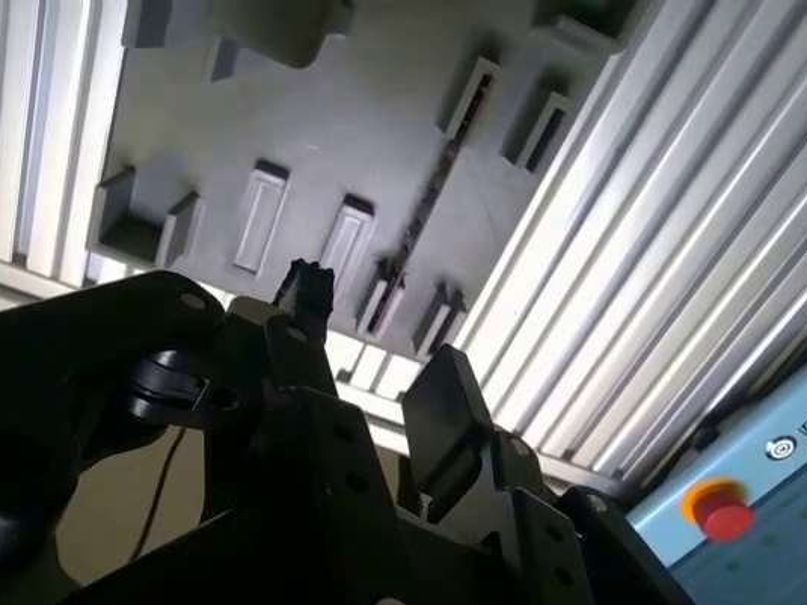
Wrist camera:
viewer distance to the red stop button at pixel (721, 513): 33.9 cm
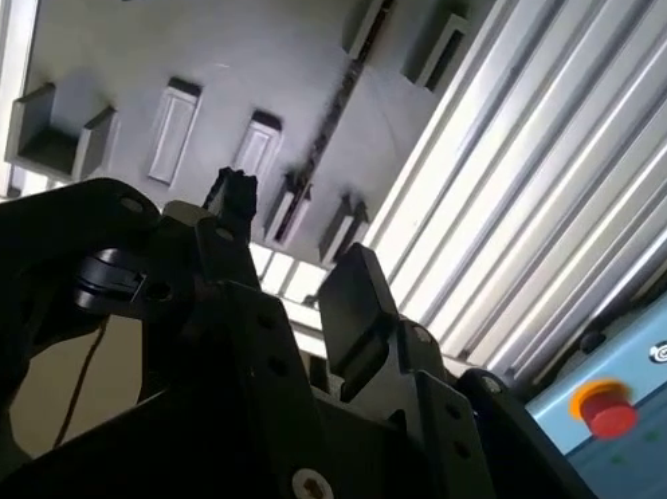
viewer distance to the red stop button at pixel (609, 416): 32.1 cm
